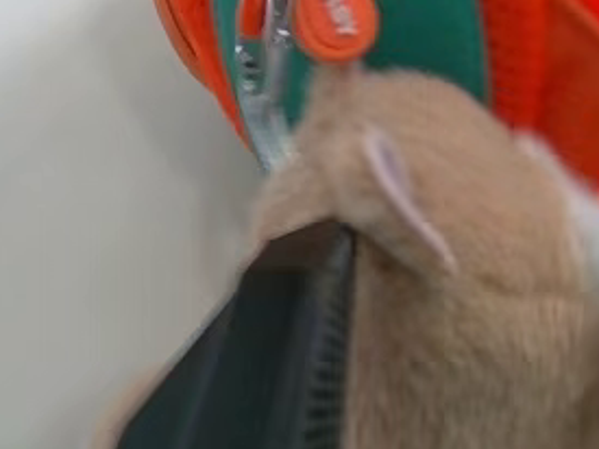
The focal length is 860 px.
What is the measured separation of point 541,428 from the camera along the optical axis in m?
0.095

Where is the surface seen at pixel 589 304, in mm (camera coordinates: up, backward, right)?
(-9, -98, 34)

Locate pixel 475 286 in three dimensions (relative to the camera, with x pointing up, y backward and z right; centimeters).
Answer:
(-0.7, -9.6, 2.0)

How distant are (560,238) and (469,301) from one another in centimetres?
1.5

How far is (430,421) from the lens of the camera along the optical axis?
96 mm

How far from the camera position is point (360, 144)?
100 mm

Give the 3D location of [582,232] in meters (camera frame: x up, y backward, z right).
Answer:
(-0.001, -0.102, 0.035)

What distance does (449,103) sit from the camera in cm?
11.3

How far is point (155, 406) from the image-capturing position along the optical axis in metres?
0.074

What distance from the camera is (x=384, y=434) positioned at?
9.7 centimetres

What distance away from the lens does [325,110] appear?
0.381 feet

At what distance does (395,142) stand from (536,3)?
0.040 metres

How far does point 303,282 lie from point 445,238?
2.4 centimetres

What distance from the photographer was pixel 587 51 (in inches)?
5.31

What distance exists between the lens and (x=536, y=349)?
0.310ft

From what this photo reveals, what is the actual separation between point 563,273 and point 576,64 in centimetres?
5.4

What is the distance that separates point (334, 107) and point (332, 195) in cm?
1.9

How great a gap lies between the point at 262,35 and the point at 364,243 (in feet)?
0.146
